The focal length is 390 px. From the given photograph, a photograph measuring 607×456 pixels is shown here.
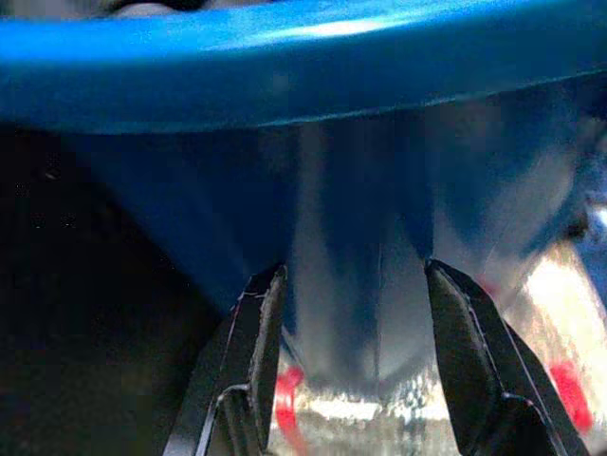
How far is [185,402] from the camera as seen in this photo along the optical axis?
2.63 inches

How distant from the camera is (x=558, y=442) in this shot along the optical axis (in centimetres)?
6.0

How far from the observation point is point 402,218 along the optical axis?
0.331ft

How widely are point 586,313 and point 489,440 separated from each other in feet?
1.043

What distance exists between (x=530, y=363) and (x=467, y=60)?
5.4 cm

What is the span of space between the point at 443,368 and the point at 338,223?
4.3 centimetres

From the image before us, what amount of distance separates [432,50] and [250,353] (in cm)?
6.1

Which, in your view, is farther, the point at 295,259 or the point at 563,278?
the point at 563,278

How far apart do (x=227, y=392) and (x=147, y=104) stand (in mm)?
52

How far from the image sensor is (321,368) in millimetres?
241

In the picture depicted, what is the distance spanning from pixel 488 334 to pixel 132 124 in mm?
79

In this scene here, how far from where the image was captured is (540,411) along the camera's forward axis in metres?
0.062

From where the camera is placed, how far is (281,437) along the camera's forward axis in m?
0.355

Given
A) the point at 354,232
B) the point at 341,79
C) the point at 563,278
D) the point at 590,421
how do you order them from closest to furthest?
1. the point at 341,79
2. the point at 354,232
3. the point at 590,421
4. the point at 563,278

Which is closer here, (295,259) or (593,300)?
(295,259)

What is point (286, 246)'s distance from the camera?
0.111 metres

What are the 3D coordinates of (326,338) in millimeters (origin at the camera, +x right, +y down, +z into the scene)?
(10, 53, 189)

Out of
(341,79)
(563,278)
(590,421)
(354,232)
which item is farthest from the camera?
(563,278)

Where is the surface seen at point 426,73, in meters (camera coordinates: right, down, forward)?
(0.020, -0.026, 0.065)

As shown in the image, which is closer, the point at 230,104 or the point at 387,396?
the point at 230,104

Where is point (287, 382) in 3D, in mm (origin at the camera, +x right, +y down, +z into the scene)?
(-15, 129, 329)

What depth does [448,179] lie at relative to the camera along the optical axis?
9.2 centimetres

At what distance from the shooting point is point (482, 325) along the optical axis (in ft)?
0.252
